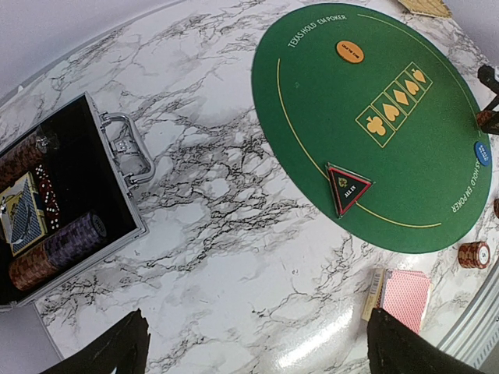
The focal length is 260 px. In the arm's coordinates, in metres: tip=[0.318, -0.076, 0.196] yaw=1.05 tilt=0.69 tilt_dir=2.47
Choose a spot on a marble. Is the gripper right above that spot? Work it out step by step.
Marble: at (245, 280)
Spot straight below the gripper: (236, 284)
Gap right in the image: about 0.010 m
Gap up in the image: about 0.005 m
Image right, in the arm's axes = (cos(yaw), sin(yaw)) = (cos(1.05), sin(1.05)) = (0.498, 0.867)
Image up, in the arm's axes = (-sin(yaw), cos(yaw)) = (-0.867, 0.498)
Move = gap right * image right + gap up * image up = 0.010 * (0.498, 0.867) + 0.005 * (-0.867, 0.498) = (0.001, 0.011) m
Target = tip + move = (0.318, -0.076) + (0.001, 0.011) = (0.319, -0.065) m
Length of the move = sqrt(0.001^2 + 0.011^2) = 0.011 m
Lined up (within 0.02 m)? 0.011 < 0.02, so yes
